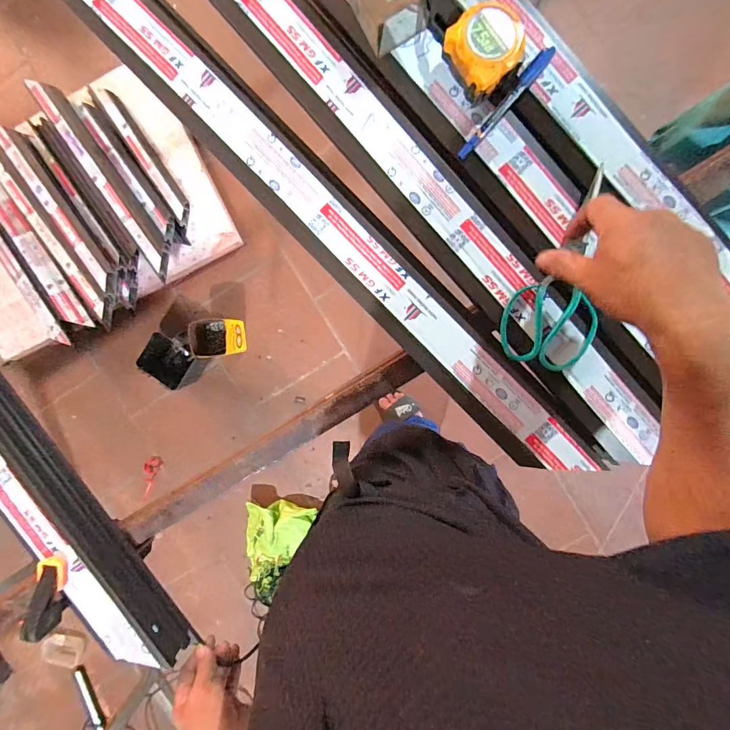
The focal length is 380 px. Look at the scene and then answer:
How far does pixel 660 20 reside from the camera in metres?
1.35

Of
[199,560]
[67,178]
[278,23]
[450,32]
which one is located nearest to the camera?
[450,32]

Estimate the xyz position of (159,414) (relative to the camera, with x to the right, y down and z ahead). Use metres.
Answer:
(-0.767, 0.186, 1.432)

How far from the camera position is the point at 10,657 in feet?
4.77

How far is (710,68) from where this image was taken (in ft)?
4.12

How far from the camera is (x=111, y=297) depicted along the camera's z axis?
1.20 meters

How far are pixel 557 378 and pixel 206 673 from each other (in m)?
0.57

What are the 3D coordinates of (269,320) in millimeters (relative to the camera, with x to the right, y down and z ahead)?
(-335, -157, 1340)

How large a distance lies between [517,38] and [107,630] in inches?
32.50

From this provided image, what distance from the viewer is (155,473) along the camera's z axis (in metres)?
1.39

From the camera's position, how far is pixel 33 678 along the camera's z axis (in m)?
1.48

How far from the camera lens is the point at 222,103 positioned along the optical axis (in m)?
0.43

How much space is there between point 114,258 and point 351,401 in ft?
3.54

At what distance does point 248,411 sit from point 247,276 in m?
0.47

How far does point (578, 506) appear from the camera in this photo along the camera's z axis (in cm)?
126.8

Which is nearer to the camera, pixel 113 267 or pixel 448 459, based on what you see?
pixel 448 459

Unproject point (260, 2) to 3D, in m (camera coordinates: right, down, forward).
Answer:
(-0.114, -0.395, 0.417)

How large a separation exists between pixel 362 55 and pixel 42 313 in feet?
4.42

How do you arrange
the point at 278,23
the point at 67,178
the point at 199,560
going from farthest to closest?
the point at 199,560 → the point at 67,178 → the point at 278,23

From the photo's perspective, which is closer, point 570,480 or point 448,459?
point 448,459

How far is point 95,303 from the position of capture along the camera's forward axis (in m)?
1.19

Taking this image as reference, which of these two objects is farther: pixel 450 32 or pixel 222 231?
pixel 222 231

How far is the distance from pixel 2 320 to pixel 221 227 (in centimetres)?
80.2
